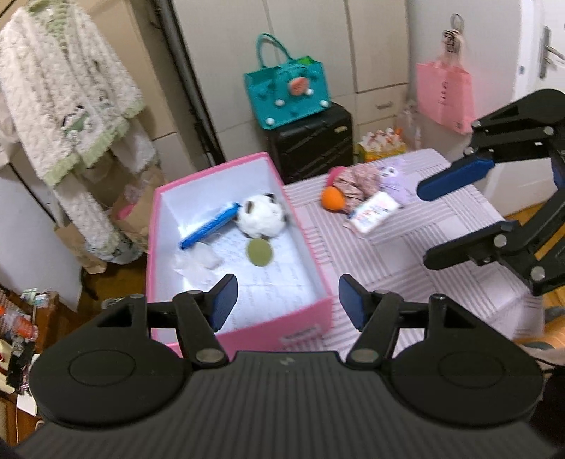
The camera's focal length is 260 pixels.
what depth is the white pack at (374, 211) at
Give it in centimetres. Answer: Around 41.1 centimetres.
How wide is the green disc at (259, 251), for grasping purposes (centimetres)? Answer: Around 4.3 centimetres across.
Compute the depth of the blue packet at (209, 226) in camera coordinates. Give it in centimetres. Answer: I'd say 40.7 centimetres.
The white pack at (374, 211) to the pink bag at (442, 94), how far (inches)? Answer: My estimate is 35.2 inches.
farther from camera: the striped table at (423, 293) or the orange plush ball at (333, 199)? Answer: The orange plush ball, I'd say.
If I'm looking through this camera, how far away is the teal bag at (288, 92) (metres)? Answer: It's about 0.886 metres away.
